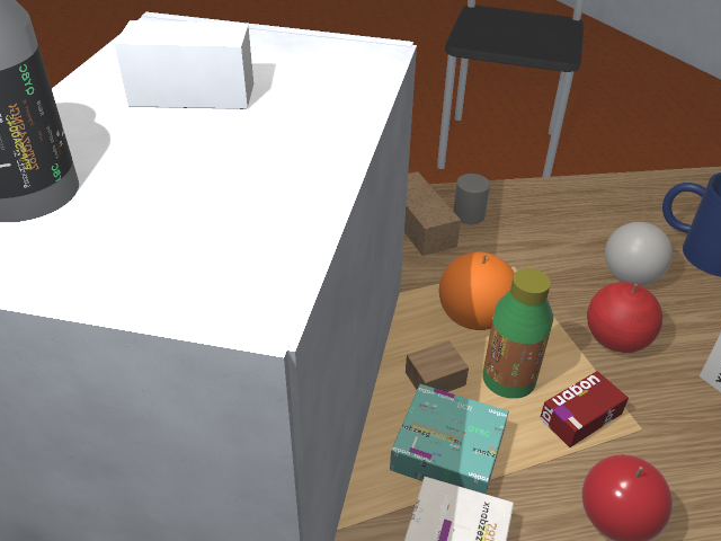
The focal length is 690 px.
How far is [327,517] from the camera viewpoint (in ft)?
1.509

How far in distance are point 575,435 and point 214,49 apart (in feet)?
1.315

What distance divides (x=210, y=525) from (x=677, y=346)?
47.5 centimetres

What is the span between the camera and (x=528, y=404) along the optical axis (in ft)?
1.988

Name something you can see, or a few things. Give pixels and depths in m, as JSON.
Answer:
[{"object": "block", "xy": [437, 367], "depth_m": 0.604}, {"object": "ball", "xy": [638, 253], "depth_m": 0.685}, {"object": "box", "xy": [582, 408], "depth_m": 0.572}]

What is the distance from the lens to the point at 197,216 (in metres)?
0.371

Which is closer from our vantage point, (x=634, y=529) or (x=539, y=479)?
(x=634, y=529)

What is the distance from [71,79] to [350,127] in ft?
0.669

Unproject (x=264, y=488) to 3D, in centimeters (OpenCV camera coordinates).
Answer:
(-5.0, 11.5, 36.7)

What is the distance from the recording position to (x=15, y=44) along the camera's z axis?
0.320 meters

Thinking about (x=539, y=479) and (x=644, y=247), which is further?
(x=644, y=247)

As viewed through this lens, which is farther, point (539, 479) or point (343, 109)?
point (539, 479)

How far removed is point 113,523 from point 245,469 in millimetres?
128

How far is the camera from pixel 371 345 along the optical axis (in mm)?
551

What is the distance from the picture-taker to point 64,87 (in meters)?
0.481

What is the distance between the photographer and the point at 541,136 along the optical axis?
2.728 meters

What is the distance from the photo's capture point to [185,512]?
402mm

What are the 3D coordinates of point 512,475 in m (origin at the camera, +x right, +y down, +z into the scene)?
(0.122, 0.164, 0.553)
